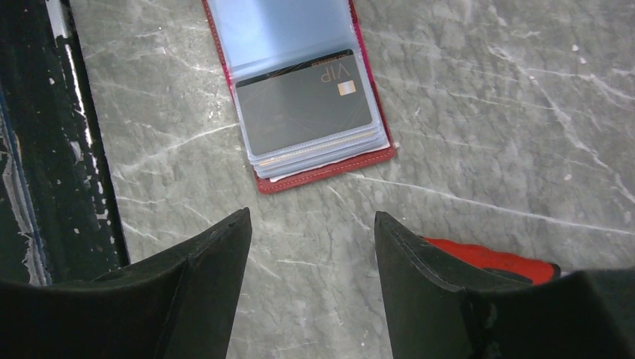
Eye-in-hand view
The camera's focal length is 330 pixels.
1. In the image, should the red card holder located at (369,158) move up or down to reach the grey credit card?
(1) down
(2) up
(2)
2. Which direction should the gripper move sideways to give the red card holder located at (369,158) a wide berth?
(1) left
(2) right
(1)
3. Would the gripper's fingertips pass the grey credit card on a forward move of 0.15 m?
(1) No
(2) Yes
(2)
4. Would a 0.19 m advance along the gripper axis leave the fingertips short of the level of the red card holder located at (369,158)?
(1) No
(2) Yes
(1)
